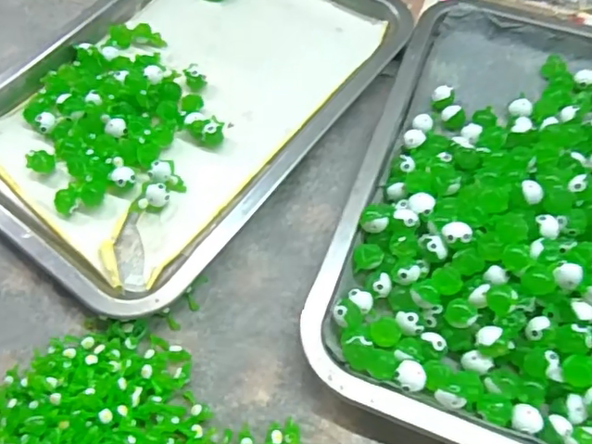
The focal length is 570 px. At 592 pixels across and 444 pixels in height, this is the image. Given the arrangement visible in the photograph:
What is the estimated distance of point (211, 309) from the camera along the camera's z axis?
0.33 m

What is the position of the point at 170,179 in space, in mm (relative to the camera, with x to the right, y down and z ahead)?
(-81, -28, 357)

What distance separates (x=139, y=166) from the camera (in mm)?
363

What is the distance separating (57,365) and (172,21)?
0.27m

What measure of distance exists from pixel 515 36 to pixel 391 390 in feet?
0.93

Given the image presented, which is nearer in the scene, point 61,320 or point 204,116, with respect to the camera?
point 61,320

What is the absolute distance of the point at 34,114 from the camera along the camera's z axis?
14.78 inches

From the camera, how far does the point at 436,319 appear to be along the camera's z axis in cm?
31.3

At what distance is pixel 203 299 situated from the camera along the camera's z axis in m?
0.33

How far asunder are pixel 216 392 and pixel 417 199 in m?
0.16

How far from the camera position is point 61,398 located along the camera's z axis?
28.0cm

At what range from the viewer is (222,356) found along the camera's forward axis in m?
0.32

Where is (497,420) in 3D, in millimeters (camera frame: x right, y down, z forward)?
(96, 96, 292)

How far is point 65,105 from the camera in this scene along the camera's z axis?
1.227ft

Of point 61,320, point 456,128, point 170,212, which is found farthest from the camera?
point 456,128

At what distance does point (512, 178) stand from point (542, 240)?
4.9cm

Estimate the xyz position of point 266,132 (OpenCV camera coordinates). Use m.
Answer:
(-0.022, -0.063, 0.390)

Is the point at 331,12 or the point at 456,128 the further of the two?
the point at 331,12

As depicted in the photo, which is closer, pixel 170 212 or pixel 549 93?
pixel 170 212

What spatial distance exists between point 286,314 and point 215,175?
106mm

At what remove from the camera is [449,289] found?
316mm

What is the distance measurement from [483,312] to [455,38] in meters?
0.22

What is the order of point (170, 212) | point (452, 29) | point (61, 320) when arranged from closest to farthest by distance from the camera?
point (61, 320) → point (170, 212) → point (452, 29)
